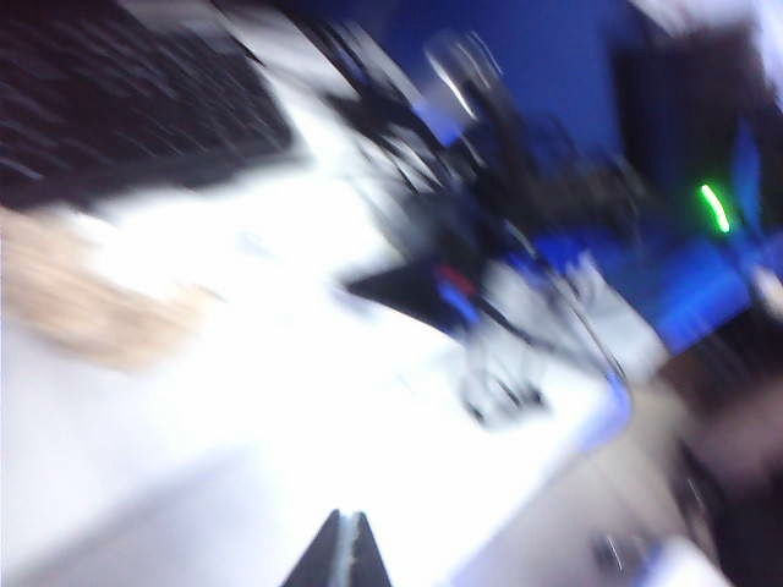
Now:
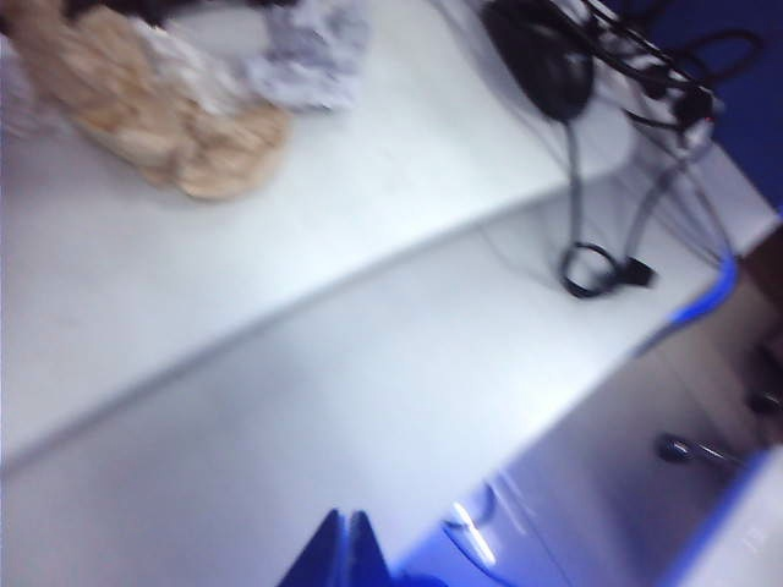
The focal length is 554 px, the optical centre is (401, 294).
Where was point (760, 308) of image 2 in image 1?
[673, 406]
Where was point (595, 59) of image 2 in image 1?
hidden
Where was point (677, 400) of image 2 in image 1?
[608, 503]
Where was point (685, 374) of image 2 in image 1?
[613, 476]
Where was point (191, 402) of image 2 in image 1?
[106, 567]
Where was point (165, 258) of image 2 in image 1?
[85, 426]
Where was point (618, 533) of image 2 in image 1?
out of view
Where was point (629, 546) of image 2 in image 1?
out of view
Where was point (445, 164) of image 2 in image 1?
[354, 314]
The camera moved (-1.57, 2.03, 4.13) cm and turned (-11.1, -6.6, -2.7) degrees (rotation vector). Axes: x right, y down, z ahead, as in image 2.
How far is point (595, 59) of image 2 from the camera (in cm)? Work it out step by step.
Same point in image 1: hidden, so can't triangulate
Depth ~ 40.3 cm
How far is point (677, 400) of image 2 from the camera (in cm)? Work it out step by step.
Same point in image 1: (608, 503)
Lens distortion: small
Without the rotation = (608, 503) rotated by (11.1, 6.6, 2.7) degrees = (663, 405)
Parallax in x = 663 - 677 = -14 px
Pixels from centre = 663 - 401 = 262 px
Depth = (focal length * move right - pixels from centre * move ahead) / parallax = (554 * (-1.57) - 262 * 4.13) / (-14) = (-869.78 - 1082.06) / (-14) = -1951.84 / (-14) = 139.4 cm
